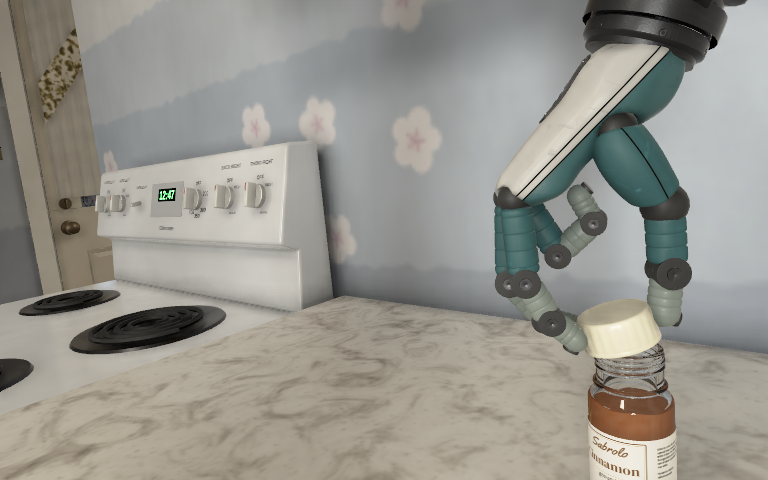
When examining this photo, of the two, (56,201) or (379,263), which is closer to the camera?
(379,263)

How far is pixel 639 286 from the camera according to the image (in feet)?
1.81

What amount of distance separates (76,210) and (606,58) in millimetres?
2478

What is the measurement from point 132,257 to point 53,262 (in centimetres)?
122.8

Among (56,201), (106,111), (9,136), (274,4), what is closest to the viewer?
(274,4)

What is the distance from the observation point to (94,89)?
55.52 inches

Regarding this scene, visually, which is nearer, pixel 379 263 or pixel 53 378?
pixel 53 378

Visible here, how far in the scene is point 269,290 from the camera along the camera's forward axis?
2.834 ft

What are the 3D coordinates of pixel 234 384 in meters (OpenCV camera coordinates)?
(-0.155, 0.150, 0.527)

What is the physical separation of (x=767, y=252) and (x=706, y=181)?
0.275ft

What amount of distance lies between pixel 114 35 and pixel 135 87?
15.6 centimetres

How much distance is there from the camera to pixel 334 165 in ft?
2.73

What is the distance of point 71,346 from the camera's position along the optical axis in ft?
2.46

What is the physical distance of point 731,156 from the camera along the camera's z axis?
479 mm

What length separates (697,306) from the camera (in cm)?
51.9

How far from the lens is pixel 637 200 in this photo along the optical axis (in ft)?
0.82

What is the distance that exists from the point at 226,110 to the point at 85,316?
0.47 m

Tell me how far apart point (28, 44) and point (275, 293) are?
199.9 cm

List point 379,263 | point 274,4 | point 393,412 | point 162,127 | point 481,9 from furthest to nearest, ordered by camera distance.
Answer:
1. point 162,127
2. point 274,4
3. point 379,263
4. point 481,9
5. point 393,412

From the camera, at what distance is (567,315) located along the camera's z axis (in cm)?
28.9

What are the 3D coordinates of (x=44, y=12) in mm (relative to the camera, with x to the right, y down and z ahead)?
(-1413, -947, 2117)

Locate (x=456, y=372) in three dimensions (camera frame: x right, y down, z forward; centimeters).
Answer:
(7.2, 13.1, 50.5)

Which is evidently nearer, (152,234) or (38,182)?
(152,234)
